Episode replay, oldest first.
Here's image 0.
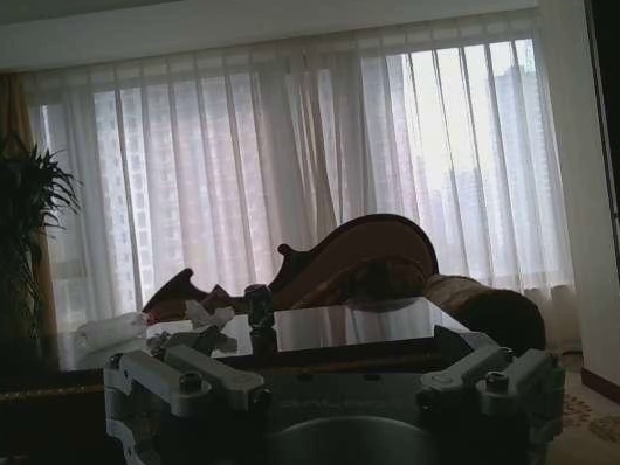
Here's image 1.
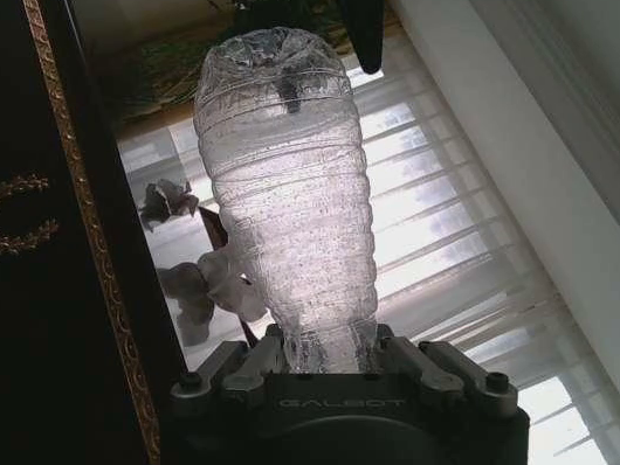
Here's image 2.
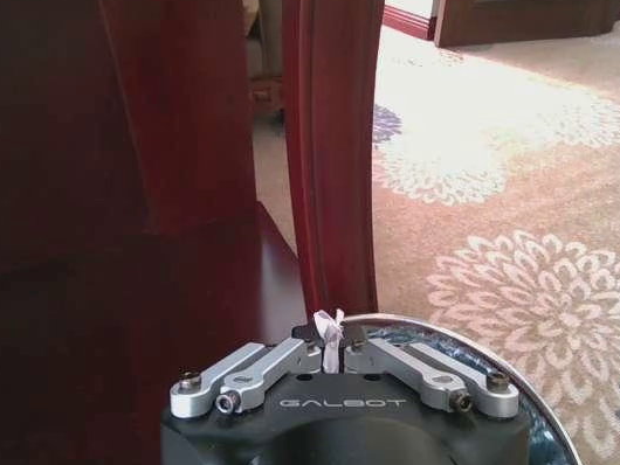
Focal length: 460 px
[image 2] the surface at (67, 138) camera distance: 2 ft
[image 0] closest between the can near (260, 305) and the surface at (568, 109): the can near (260, 305)
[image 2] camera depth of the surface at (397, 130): 4 ft
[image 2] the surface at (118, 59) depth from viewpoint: 2 ft
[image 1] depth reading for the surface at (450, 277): 7 ft
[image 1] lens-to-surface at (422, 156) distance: 7 ft
